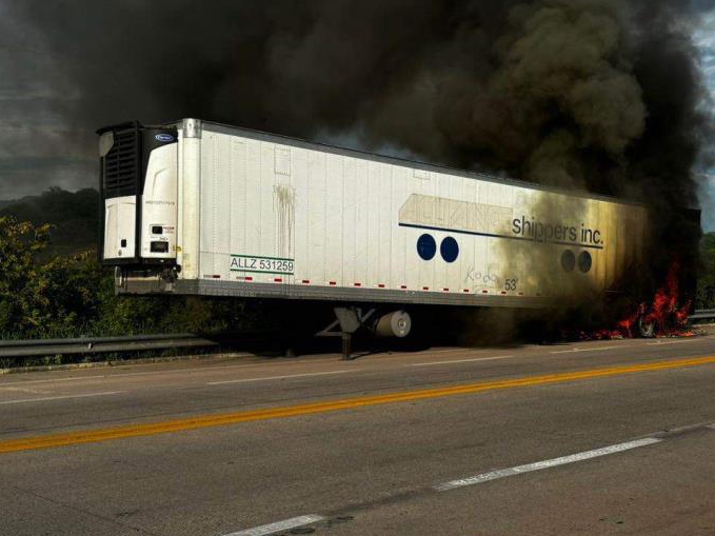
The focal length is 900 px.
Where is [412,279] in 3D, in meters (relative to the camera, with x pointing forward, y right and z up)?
(16.94, 1.04, -0.22)

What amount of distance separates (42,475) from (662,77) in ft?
83.9

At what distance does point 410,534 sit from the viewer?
16.5 ft

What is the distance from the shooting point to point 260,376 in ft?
43.5

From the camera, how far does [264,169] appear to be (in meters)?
14.8

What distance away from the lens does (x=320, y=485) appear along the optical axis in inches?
242

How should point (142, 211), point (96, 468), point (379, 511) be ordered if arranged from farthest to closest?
point (142, 211), point (96, 468), point (379, 511)

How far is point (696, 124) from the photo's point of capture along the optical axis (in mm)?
27032

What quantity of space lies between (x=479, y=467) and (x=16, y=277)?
535 inches

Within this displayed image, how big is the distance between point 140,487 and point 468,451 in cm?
269

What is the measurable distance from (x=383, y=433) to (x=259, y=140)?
7686 mm

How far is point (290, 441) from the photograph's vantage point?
25.6ft

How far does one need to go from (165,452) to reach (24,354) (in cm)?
856

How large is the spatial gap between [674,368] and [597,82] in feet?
44.8

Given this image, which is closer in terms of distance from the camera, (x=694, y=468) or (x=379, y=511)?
(x=379, y=511)

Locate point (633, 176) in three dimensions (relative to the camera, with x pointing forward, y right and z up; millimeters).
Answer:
(24711, 7704, 2562)

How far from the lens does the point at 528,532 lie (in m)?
5.05

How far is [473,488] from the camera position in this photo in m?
6.10

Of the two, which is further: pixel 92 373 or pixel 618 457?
pixel 92 373

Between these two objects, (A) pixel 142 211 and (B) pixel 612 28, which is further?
(B) pixel 612 28

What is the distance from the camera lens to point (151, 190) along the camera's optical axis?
14.2 meters

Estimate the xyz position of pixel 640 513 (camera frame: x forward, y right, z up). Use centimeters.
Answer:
(548, 176, -152)

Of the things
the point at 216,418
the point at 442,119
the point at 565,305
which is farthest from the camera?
the point at 442,119
